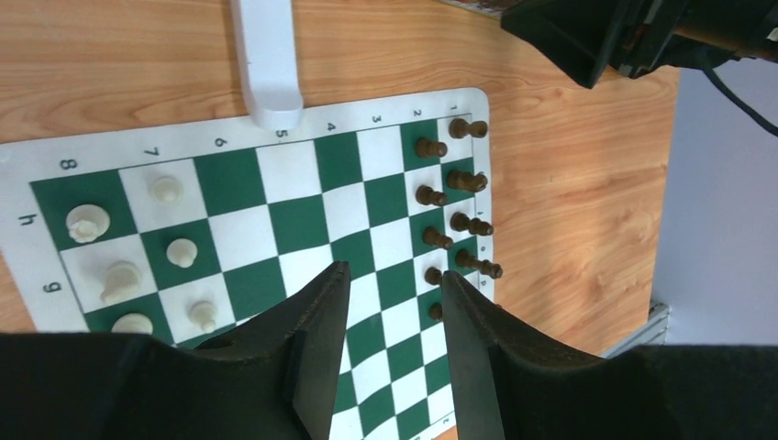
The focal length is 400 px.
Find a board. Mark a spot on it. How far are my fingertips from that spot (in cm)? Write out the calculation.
Where the fingertips would meet: at (394, 273), depth ≈ 14.9 cm
Board: at (298, 202), depth ≈ 27.1 cm
Ahead = object depth - fingertip depth = 27.1 - 14.9 = 12.2 cm
Right of the fingertips ≈ -6.6 cm
Down from the fingertips ≈ -3.3 cm
Straight-line distance = sqrt(ahead^2 + right^2 + down^2) = sqrt(12.2^2 + (-6.6)^2 + (-3.3)^2) = 14.3 cm
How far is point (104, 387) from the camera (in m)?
0.031
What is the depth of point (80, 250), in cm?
21.1
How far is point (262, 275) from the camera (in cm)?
26.8
